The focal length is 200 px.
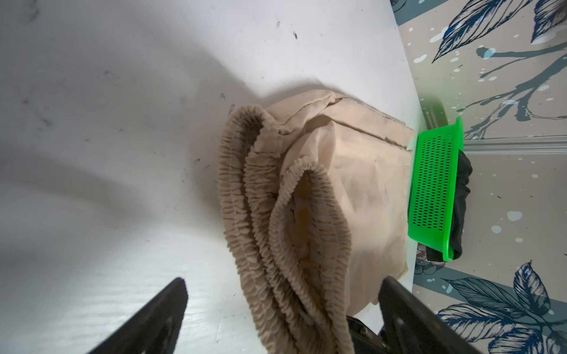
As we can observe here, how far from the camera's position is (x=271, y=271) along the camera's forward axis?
0.361 ft

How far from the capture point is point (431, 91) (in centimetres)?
58.7

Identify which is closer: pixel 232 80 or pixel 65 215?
pixel 65 215

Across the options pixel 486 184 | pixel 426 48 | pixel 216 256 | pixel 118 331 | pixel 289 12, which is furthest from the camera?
pixel 486 184

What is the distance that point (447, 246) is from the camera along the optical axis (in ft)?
1.579

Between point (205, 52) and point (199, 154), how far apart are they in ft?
0.214

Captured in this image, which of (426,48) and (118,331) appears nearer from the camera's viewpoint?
(118,331)

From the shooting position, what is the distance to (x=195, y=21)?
0.130 m

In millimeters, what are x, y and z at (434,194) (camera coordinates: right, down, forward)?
(407, 56, 531)

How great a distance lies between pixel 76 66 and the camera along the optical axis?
9.4 cm

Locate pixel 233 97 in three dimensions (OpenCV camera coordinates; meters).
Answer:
(-0.037, -0.054, 0.153)

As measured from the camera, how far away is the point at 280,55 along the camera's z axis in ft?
0.612

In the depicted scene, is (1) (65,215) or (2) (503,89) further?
(2) (503,89)

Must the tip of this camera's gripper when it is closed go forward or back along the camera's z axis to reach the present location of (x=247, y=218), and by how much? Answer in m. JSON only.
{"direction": "forward", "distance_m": 0.026}

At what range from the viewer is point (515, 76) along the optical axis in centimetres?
48.3

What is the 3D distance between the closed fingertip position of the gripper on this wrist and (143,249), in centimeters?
8.5

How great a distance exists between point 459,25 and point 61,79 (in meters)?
0.623

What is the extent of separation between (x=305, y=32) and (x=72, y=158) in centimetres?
21.5

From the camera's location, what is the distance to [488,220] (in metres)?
0.659

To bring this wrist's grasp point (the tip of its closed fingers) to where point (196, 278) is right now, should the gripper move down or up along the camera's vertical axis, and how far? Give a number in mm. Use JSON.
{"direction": "down", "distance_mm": 19}

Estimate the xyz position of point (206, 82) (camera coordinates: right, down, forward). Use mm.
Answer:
(-53, -58, 138)

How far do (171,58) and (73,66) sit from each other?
45mm

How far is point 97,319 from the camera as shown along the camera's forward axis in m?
0.104

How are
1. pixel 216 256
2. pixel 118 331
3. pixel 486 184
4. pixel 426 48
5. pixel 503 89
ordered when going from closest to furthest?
pixel 118 331
pixel 216 256
pixel 426 48
pixel 503 89
pixel 486 184

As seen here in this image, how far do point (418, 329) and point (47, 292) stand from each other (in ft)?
0.514

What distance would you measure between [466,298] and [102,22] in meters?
0.974

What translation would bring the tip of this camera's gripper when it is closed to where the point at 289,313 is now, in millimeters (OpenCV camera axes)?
(4, 16, 7)
